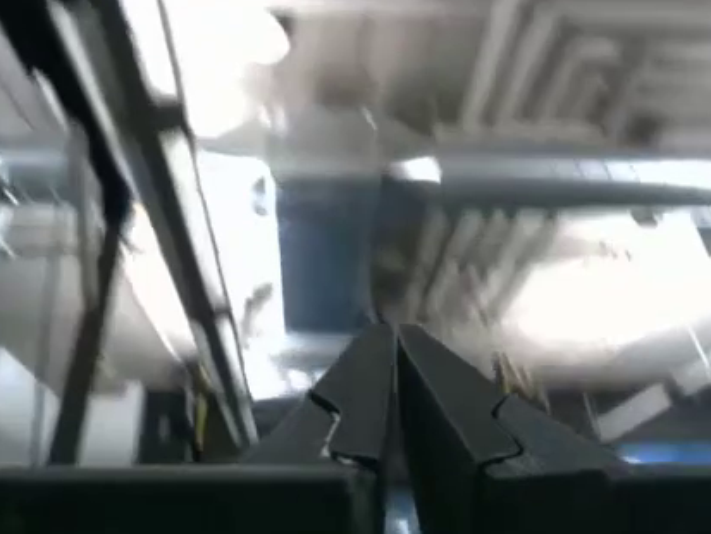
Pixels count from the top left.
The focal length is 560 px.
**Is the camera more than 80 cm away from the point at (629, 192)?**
Yes.

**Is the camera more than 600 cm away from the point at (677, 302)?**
No.

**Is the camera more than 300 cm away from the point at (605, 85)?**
No.

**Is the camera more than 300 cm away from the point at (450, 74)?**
No.

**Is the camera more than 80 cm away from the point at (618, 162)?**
Yes.

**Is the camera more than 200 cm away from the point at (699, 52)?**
No.

